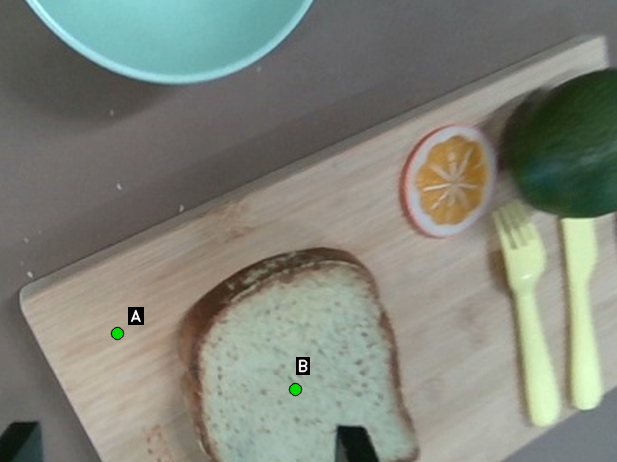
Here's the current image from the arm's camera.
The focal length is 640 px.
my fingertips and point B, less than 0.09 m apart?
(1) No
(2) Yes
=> (1) No
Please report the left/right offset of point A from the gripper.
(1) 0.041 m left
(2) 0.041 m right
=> (1) 0.041 m left
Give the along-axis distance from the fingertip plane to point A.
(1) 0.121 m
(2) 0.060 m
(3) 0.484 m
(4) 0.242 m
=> (1) 0.121 m
